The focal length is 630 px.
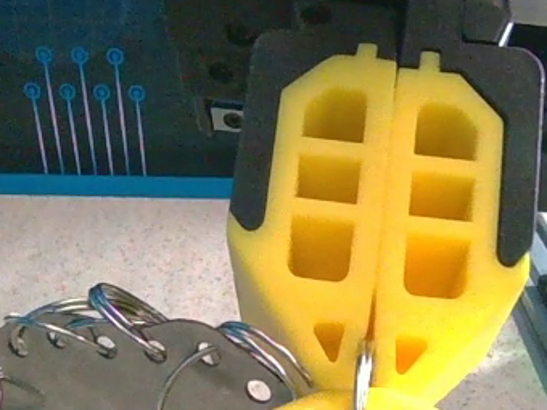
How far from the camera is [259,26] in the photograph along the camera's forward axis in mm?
132

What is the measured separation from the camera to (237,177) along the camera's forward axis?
4.15 inches

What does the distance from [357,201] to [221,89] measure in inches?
2.50

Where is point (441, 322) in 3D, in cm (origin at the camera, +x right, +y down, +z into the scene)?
(2.6, 1.8, 9.6)

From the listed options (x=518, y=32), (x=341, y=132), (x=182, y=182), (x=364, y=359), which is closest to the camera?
(x=364, y=359)

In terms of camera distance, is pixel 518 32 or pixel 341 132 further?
pixel 518 32

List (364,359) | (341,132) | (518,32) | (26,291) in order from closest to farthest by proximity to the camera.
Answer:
(364,359)
(341,132)
(518,32)
(26,291)

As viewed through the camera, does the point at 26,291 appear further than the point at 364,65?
Yes

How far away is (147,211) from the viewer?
63.5 centimetres

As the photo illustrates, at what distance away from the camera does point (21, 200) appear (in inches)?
26.02

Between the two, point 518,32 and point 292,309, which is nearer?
point 292,309

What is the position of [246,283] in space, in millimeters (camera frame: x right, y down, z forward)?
(-4, 13, 105)

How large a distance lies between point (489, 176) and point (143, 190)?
0.62 m

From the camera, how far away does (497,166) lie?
0.334 feet

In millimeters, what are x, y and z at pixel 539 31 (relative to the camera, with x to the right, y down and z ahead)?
(59, -39, 132)

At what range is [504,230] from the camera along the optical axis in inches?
3.89

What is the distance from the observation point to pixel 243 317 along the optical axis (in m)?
0.12

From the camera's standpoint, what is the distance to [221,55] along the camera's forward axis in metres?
0.14

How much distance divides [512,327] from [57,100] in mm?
516

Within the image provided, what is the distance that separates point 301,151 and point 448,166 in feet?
0.08

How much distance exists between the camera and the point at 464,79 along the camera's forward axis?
0.11m

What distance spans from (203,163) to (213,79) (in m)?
0.57

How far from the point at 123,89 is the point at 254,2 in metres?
0.58
